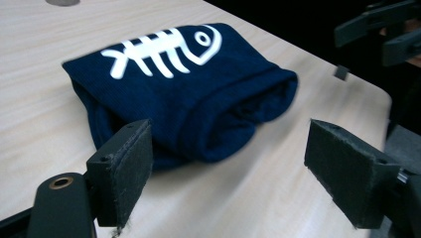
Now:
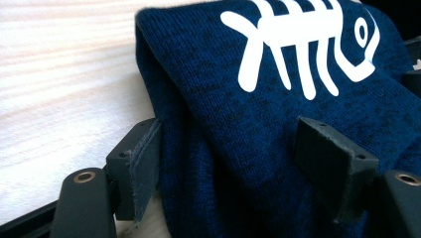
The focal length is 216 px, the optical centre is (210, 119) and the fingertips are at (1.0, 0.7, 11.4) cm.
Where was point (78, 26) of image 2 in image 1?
[41, 82]
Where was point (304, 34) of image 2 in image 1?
[154, 49]
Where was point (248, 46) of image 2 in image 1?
[117, 61]
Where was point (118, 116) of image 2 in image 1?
[69, 117]
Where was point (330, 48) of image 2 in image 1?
[178, 52]
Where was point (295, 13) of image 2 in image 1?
[146, 42]
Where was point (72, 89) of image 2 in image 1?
[42, 112]
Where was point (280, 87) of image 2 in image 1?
[143, 75]
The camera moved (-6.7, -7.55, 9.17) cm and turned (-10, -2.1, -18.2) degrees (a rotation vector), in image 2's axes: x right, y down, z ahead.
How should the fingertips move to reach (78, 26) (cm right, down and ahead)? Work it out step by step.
Match in image 1: (41, 82)
Lens distortion: small
With the camera's turn undone = (41, 82) rotated by (10, 2.1, 18.2) degrees = (69, -9)
Shift in y = -9 − 26 = -35 px
Pixels from centre = -9 − 119 = -128 px
Depth = (focal length × move down − pixels from centre × move ahead) / shift = (216 × (-7.55) − (-128) × 9.17) / (-35) = (-1630.8 − (-1173.76)) / (-35) = -457.04 / (-35) = 13.1 cm
Right of the camera = (x − centre x) × depth / focal length = (78 − 210) × 13.1 / 216 = -8.0 cm
Down from the camera = (y − centre y) × depth / focal length = (26 − 119) × 13.1 / 216 = -5.6 cm
From the fingertips = (right, down, depth) − fingertips = (-8.0, -5.6, 13.1) − (1.0, 0.7, 11.4) = (-9.0, -6.3, 1.7) cm
Would closing now pinch that exact spot? no
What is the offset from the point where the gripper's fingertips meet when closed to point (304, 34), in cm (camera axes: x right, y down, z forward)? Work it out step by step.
Match in image 1: (154, 49)
Lens distortion: small
With the camera's turn undone = (154, 49) rotated by (10, 2.1, 18.2) degrees = (191, -9)
Shift in x = 191 − 304 = -113 px
Pixels from centre = 191 − 210 = -19 px
Depth = (focal length × move right − pixels from centre × move ahead) / shift = (216 × (-6.7) − (-19) × 9.17) / (-113) = (-1447.2 − (-174.23)) / (-113) = -1272.97 / (-113) = 11.3 cm
Right of the camera = (x − centre x) × depth / focal length = (304 − 210) × 11.3 / 216 = 4.9 cm
Down from the camera = (y − centre y) × depth / focal length = (34 − 119) × 11.3 / 216 = -4.4 cm
From the fingertips = (right, down, depth) − fingertips = (4.9, -4.4, 11.3) − (1.0, 0.7, 11.4) = (3.9, -5.1, -0.1) cm
Would closing now pinch that exact spot? no
